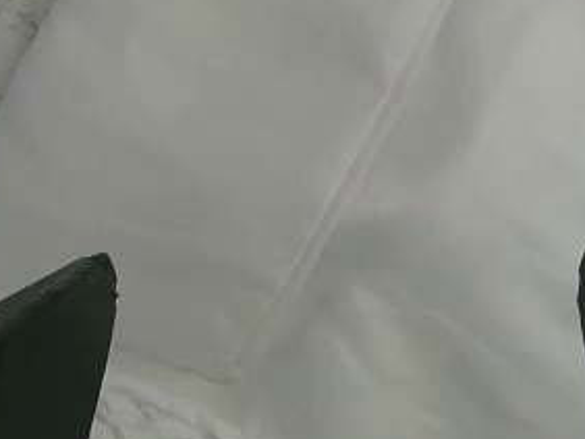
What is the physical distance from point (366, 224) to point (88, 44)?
0.100 metres

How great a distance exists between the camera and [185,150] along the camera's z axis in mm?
249

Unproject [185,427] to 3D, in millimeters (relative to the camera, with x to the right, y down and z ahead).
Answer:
(-34, 67, 270)

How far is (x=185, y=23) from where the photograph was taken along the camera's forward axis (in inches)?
9.44

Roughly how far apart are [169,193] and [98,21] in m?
0.055

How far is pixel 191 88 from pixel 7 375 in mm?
150

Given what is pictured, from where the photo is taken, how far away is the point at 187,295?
0.260 meters

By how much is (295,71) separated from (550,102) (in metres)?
0.083

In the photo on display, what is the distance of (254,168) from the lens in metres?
0.252

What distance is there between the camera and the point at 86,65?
0.239m

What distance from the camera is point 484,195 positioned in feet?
0.853

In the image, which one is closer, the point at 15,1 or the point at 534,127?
the point at 15,1

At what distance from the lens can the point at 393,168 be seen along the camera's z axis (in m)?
0.255

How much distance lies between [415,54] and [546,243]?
77 millimetres

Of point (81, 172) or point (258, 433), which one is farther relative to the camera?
point (258, 433)

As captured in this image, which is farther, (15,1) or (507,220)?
(507,220)

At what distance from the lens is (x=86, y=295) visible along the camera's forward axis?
0.135 m

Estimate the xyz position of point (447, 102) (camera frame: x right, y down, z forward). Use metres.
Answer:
(0.049, -0.037, 0.252)

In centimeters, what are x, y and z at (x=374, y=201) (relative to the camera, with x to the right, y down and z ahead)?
(2.6, -0.6, 25.8)

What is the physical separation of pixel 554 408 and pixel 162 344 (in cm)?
13.6

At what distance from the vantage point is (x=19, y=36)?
0.781ft
